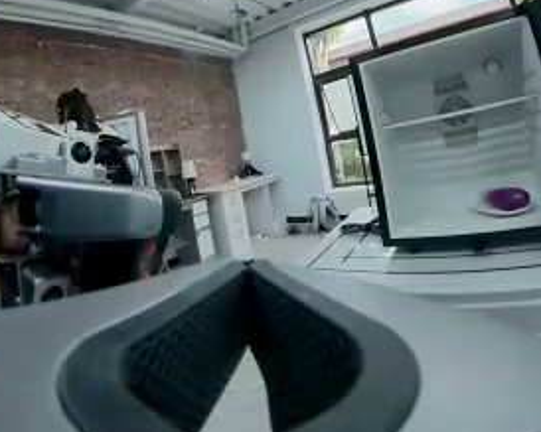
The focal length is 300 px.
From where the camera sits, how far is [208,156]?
3749mm

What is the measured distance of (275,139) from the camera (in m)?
4.017

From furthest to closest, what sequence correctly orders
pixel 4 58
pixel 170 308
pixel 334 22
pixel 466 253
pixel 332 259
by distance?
pixel 334 22, pixel 4 58, pixel 332 259, pixel 466 253, pixel 170 308

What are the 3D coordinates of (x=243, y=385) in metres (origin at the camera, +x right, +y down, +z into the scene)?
(-0.055, 0.386, 0.673)

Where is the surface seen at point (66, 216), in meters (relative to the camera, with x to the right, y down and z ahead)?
(-0.109, 0.006, 0.144)

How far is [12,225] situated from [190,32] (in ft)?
11.344

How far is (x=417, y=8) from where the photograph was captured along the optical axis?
2724 millimetres

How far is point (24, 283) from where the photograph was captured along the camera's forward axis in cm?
17.2

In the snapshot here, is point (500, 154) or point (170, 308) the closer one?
point (170, 308)

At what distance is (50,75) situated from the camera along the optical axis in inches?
81.84

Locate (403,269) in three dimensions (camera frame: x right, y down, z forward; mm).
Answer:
(296, 129, 668)

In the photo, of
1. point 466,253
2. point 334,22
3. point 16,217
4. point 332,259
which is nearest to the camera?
point 16,217

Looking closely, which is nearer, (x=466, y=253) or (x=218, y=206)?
(x=466, y=253)

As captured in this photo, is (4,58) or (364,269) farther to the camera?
(4,58)

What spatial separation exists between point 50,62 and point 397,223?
9.789 feet

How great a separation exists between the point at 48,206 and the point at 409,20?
3.912 metres

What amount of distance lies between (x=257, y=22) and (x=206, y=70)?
0.999 meters

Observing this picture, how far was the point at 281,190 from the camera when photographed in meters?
4.188

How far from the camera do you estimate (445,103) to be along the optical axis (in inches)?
28.31

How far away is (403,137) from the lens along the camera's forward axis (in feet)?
2.651

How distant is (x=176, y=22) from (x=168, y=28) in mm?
590

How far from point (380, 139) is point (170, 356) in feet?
2.243

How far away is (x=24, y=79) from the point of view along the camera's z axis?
190.5 cm
